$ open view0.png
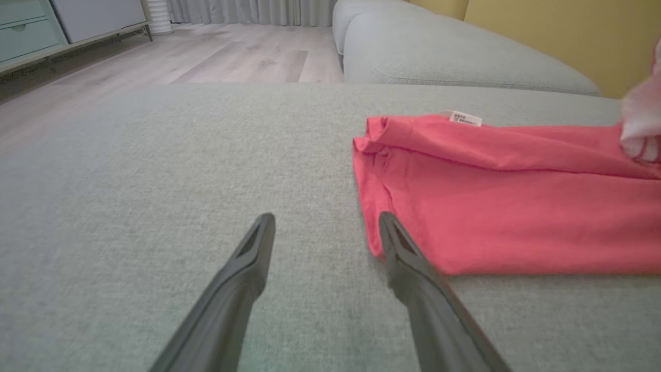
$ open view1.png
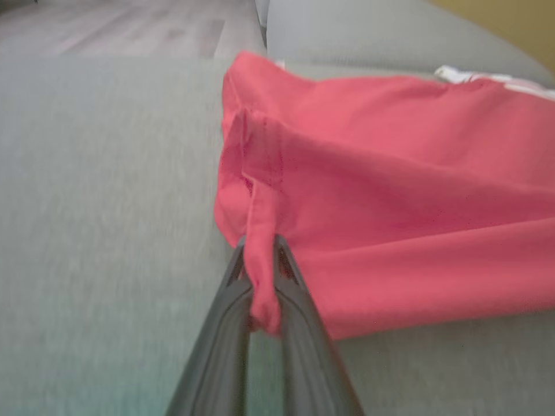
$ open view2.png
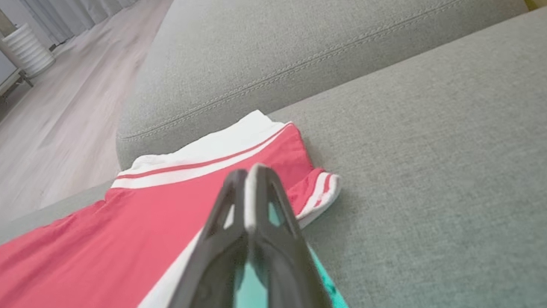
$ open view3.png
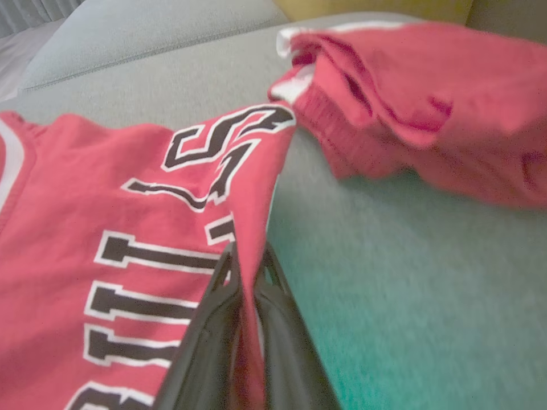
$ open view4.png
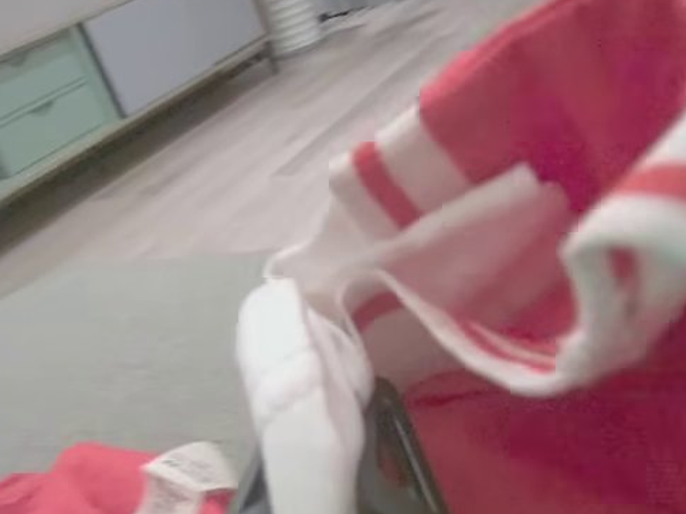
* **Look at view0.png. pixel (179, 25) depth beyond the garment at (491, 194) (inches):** 114.5
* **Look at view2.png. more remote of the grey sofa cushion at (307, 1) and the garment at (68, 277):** grey sofa cushion
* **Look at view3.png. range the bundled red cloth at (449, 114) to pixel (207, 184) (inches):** 3.7
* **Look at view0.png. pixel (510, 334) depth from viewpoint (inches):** 4.6
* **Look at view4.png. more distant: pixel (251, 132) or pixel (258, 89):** pixel (258, 89)
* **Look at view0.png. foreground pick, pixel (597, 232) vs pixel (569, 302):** pixel (569, 302)
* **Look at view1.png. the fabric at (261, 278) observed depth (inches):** 3.2
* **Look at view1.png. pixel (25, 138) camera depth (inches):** 6.8
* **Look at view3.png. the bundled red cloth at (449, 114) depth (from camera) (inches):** 4.2
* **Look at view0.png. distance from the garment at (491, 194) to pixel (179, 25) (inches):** 155.8
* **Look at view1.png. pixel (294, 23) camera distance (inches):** 27.0
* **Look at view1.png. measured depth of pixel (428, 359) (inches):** 4.2
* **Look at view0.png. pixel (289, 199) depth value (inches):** 6.9
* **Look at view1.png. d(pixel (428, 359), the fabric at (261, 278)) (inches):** 3.0
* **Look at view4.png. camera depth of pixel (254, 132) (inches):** 92.8
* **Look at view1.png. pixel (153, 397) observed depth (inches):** 3.5
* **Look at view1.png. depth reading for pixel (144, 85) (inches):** 9.5
